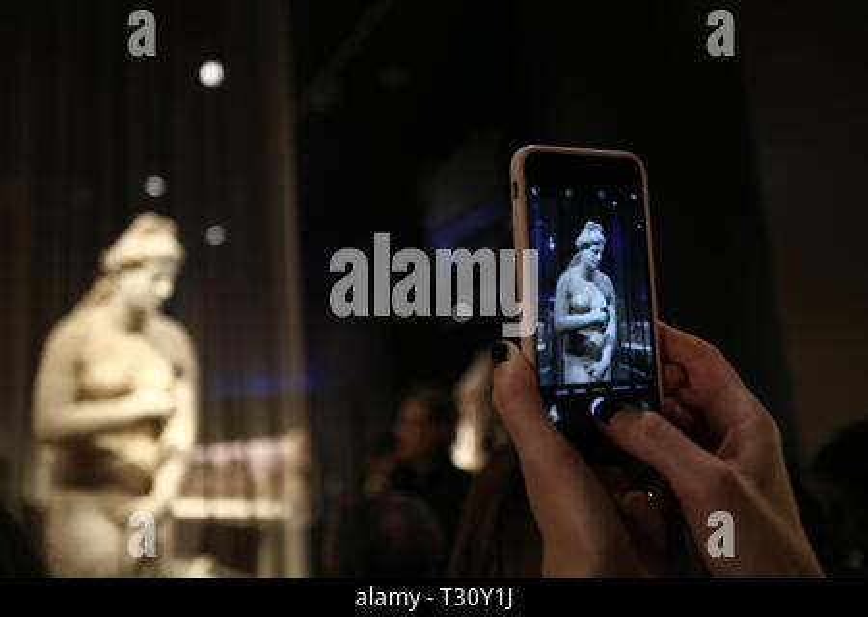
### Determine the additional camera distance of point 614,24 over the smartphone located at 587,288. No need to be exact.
0.11 metres

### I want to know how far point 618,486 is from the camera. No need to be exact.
0.37 metres

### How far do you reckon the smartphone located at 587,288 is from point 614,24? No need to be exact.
0.19 metres

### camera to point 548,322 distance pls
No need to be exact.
0.37 metres

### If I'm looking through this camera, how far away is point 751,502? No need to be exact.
0.35 metres

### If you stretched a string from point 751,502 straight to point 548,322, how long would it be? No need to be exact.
0.11 metres

